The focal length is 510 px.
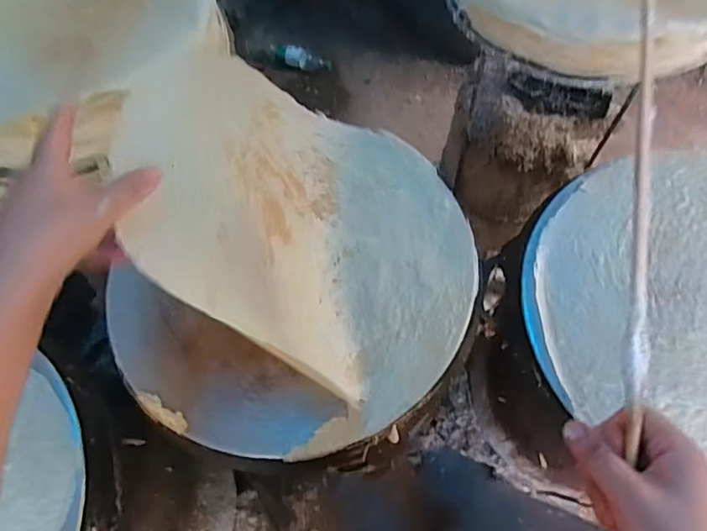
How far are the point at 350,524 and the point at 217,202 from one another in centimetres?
103.6

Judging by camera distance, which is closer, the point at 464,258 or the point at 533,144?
the point at 464,258

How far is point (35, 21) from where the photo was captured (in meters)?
0.635

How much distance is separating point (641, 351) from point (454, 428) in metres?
0.644

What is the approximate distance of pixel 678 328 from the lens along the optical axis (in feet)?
1.632

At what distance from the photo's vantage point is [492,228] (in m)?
1.109

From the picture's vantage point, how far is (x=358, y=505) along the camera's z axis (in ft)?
3.979

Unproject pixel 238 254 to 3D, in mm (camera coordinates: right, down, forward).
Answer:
(-92, -9, 408)

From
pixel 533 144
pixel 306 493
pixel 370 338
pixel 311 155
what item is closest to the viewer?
pixel 370 338

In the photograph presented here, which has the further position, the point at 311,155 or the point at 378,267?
the point at 311,155

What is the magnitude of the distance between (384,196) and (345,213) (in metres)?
0.049

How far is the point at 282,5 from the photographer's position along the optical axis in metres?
1.872

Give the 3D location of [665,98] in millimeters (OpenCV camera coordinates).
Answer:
(1077, -575, 1762)

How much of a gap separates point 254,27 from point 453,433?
5.297 feet

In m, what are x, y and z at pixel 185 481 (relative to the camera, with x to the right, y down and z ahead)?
(-0.216, 0.276, 0.654)

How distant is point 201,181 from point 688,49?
0.594m

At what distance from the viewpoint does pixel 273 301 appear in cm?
42.2

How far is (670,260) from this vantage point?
53.0 centimetres

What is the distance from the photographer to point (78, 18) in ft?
2.107

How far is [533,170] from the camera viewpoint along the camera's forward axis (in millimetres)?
916

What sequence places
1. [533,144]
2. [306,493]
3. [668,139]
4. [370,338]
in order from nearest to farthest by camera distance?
1. [370,338]
2. [533,144]
3. [306,493]
4. [668,139]

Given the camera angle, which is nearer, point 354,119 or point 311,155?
point 311,155

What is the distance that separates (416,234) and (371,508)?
2.996 ft
